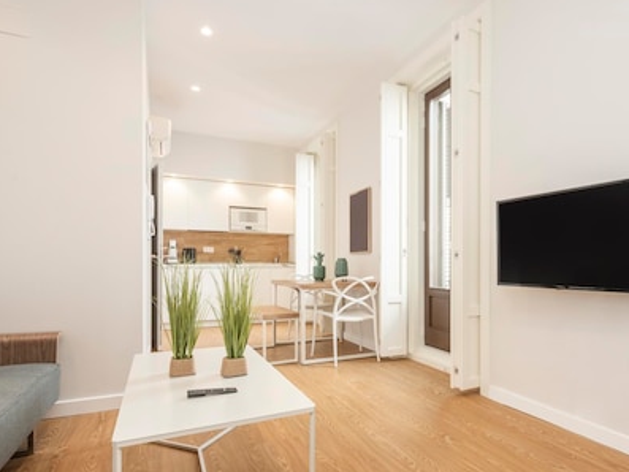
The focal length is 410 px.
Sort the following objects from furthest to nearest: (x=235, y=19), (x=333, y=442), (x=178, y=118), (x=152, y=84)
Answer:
(x=178, y=118) → (x=152, y=84) → (x=235, y=19) → (x=333, y=442)

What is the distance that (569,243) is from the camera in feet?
6.93

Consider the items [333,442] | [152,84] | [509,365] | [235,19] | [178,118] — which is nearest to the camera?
[333,442]

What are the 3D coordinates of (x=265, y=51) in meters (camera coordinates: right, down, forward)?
(-0.43, -1.73, 4.09)

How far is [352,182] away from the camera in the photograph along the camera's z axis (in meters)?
5.10

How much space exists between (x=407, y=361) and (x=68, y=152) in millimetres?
3265

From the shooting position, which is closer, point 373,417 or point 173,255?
point 373,417

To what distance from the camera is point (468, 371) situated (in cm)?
286

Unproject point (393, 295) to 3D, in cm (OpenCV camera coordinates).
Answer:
(84, 62, 415)

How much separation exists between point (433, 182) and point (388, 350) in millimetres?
1779

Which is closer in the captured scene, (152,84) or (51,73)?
(51,73)

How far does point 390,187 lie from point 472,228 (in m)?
1.39

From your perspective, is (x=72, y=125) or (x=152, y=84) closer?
(x=72, y=125)

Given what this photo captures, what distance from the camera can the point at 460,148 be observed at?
3.02 metres

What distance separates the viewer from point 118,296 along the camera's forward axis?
294 centimetres

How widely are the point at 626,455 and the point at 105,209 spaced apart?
11.1 ft

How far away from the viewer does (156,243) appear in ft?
15.0

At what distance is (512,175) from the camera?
2.67m

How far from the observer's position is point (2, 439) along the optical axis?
1.63 metres

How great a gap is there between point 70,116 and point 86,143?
187 mm

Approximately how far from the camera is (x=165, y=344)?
4.89m

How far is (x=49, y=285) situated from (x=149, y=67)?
2668mm

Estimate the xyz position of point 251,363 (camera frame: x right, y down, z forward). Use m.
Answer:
(-0.30, 0.64, 2.06)
